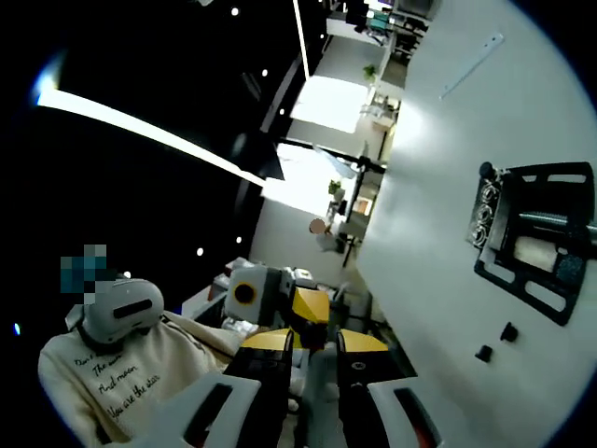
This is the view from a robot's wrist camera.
How far from point (307, 285) is point (466, 312)?
A) 23 in
B) 11 in
C) 8 in
D) 16 in
Answer:
C
i need the depth for point (307, 285)
A) 7 in
B) 4 in
Answer:
A
Which of point (300, 245) and point (466, 312) is the camera farther from?
A) point (466, 312)
B) point (300, 245)
Answer:
B
Can you tell me whether point (407, 285) or point (280, 219) is closer to the camera?
A) point (280, 219)
B) point (407, 285)
Answer:
B
